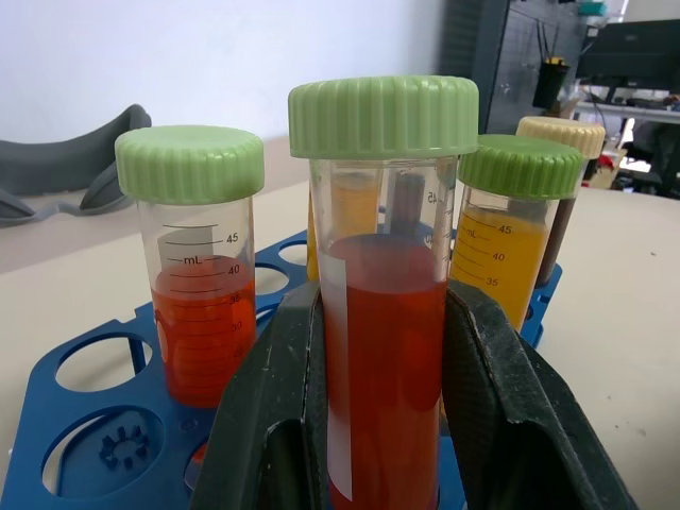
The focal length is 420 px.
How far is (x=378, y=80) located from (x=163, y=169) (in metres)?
0.058

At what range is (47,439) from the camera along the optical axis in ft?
0.376

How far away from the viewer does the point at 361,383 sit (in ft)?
0.263

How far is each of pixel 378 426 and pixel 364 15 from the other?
854mm

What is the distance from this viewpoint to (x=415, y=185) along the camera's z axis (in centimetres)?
7.2

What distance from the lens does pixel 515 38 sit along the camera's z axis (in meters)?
0.994

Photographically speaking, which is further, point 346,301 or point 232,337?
point 232,337

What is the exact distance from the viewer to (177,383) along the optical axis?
0.129 meters

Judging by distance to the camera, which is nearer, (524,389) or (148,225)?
(524,389)

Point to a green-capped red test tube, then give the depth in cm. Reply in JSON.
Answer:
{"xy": [383, 320], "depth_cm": 7.5}

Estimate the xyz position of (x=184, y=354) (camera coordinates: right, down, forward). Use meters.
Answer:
(-0.045, 0.029, 0.125)

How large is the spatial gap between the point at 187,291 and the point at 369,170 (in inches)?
2.78

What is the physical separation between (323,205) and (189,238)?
0.049 metres

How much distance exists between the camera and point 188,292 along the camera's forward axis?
11.7cm

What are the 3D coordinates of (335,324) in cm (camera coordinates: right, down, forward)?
(-0.1, 1.3, 8.0)

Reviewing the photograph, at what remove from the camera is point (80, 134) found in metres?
0.453

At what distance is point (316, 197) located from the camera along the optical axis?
0.256 feet

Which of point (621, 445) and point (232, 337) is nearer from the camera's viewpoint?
point (232, 337)
